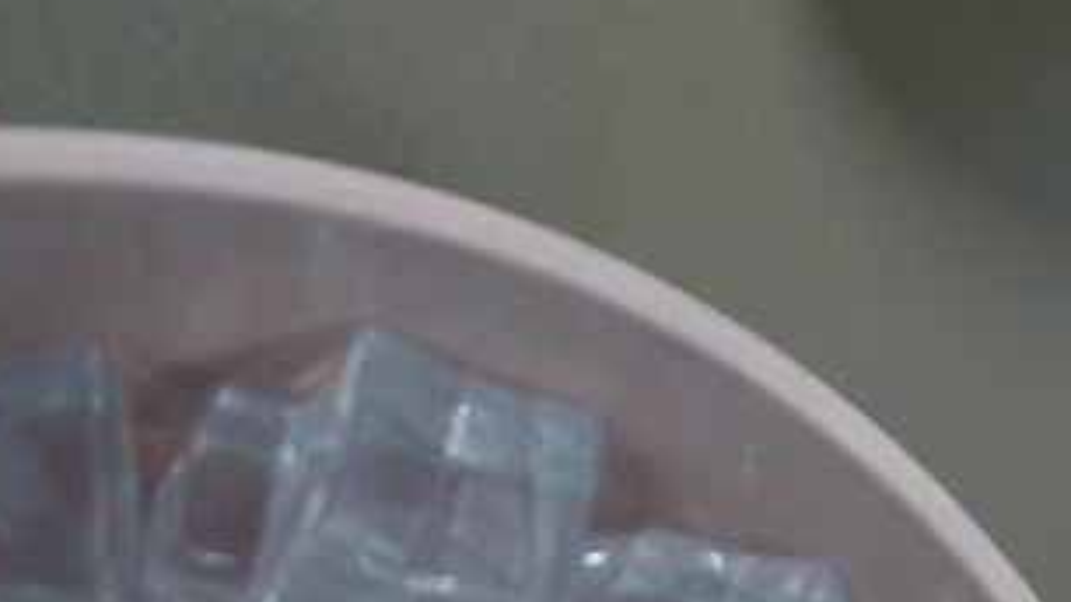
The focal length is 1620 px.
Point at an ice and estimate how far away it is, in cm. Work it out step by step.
Pixel: (428, 446)
Endpoints: (307, 494), (566, 591)
Size in the image = √((566 - 307)² + (591 - 494)²) = 277 px
Physical size ≈ 3.0 cm
Distance = focal length × physical size / size in the image = 1620 × 3.0 / 277 = 17.5 cm
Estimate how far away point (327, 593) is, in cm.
17.1
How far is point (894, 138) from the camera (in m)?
0.260
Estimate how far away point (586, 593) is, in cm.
18.2
